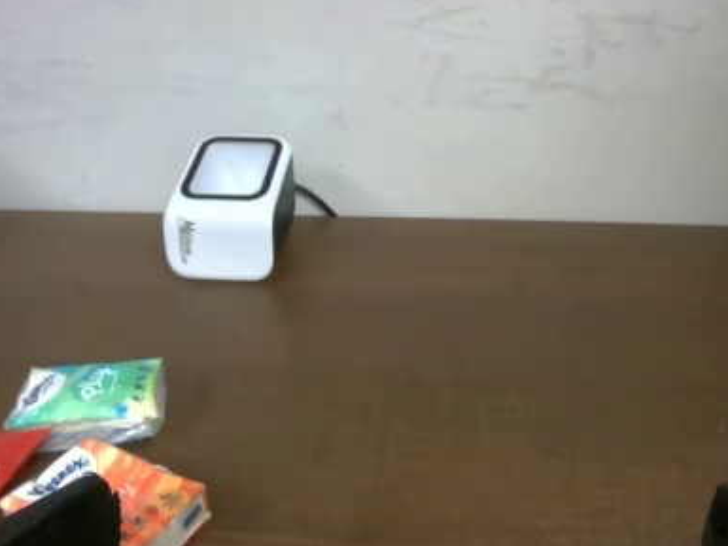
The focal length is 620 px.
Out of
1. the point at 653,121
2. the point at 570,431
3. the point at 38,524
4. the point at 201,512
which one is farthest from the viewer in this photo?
the point at 653,121

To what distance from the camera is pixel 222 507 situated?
30.8 cm

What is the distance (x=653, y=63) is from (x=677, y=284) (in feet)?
0.669

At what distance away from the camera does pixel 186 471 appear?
0.330 m

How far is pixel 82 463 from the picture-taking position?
0.302 metres

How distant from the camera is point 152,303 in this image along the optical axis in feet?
1.608

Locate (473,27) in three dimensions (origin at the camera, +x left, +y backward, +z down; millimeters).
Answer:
(-98, -542, -218)

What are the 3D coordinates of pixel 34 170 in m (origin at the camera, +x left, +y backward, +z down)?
(0.336, -0.656, -0.105)

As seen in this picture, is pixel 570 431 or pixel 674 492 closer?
pixel 674 492

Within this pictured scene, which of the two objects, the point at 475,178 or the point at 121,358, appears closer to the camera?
the point at 121,358

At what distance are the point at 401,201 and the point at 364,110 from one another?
0.099 metres

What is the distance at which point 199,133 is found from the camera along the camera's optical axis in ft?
2.024

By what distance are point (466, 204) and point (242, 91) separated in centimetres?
24.3

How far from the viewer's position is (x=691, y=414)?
1.156 ft

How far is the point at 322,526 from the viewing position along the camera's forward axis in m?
0.294

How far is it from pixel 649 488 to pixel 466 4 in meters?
0.419

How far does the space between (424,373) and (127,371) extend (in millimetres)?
180

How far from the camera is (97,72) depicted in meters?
0.600

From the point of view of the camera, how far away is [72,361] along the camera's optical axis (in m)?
0.423

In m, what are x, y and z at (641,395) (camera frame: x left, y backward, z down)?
(-0.174, -0.370, 0.077)

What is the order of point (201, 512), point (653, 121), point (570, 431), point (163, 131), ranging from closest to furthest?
point (201, 512), point (570, 431), point (653, 121), point (163, 131)

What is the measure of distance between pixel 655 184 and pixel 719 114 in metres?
0.084

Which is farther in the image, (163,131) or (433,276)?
(163,131)
